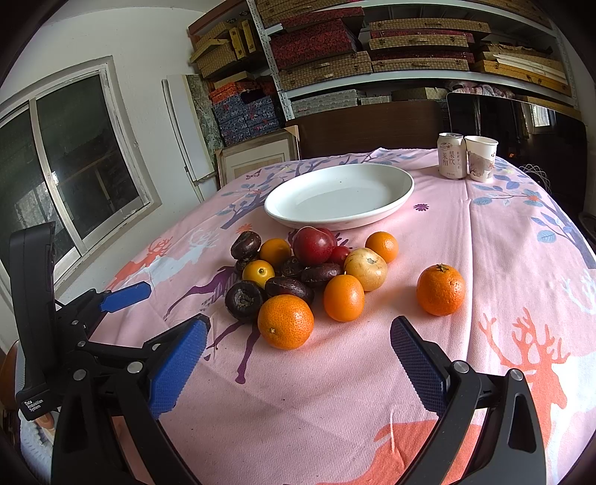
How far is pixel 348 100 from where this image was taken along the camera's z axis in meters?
1.056

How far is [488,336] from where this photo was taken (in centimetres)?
13.0

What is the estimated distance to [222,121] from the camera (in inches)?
57.17

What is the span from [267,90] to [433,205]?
150.7 cm

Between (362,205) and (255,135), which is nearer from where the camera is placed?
(362,205)

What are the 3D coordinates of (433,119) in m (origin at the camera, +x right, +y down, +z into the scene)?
(0.674, -0.679, 0.864)

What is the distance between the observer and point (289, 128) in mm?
1204

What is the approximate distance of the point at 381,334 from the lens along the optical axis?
0.570 feet

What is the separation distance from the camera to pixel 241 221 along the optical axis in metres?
0.441

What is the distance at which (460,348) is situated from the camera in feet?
0.442

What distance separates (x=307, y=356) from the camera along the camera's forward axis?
17.7 cm

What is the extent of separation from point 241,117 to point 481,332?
1723mm

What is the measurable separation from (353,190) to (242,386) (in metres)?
0.373

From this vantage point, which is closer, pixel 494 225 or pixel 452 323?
pixel 452 323

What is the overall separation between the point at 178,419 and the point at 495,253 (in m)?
0.363

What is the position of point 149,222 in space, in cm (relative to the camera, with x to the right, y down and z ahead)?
(-91.6, -19.8, 117.9)

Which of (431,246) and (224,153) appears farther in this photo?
(224,153)

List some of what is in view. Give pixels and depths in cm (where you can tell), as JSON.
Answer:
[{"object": "white plate", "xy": [404, 187]}, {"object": "drink can", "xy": [452, 156], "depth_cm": 34.7}, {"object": "paper cup", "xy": [481, 159], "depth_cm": 30.5}, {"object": "pale yellow fruit", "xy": [367, 269], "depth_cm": 20.3}, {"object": "window", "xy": [67, 168]}, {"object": "pink tablecloth", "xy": [484, 261], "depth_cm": 19.1}]
